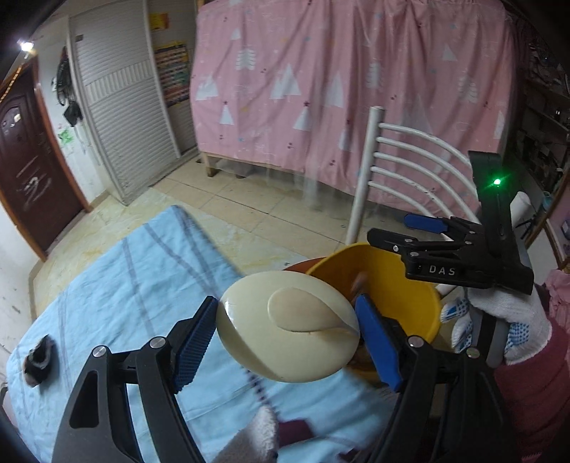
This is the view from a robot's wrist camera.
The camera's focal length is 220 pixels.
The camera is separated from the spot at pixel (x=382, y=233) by 0.20m.
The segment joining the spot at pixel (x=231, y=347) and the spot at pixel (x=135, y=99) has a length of 2.15m.
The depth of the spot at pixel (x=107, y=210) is 1.65m.
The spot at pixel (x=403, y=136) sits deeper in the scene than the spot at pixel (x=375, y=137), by 0.50m.
